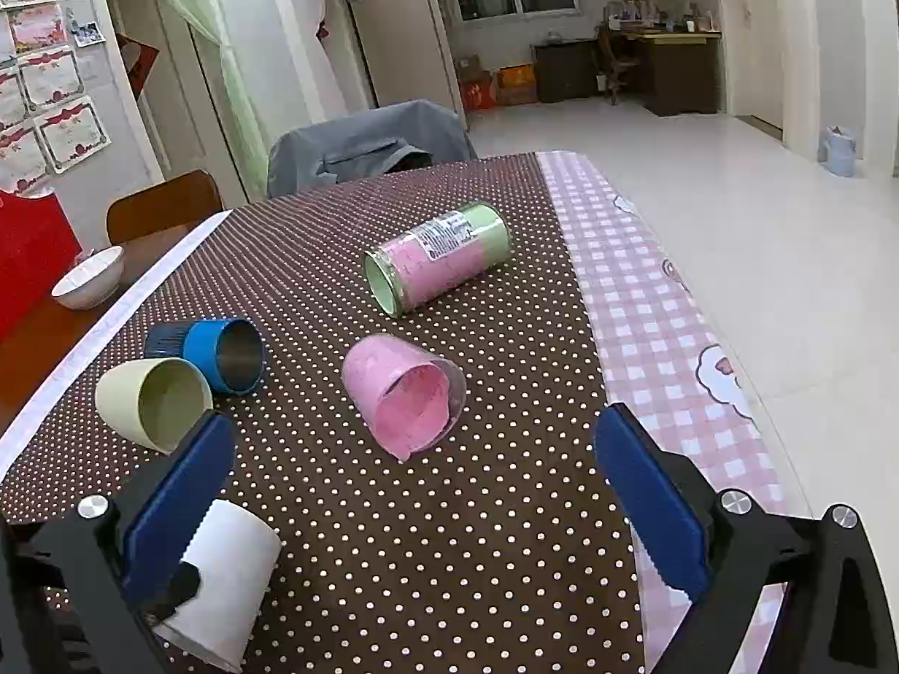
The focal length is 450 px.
[request] In terms of the image's left and right, which way does the pink cup located at <406, 392> go to reach the white bowl located at <93, 279>?
[reply] left
[request] which direction does the pink cup located at <406, 392> need to be dragged to reach the pale green cup located at <155, 398>, right or left?
[reply] left
[request] Quick check: is the pink cup located at <406, 392> less than 3.4cm wide? True or false?
[reply] false
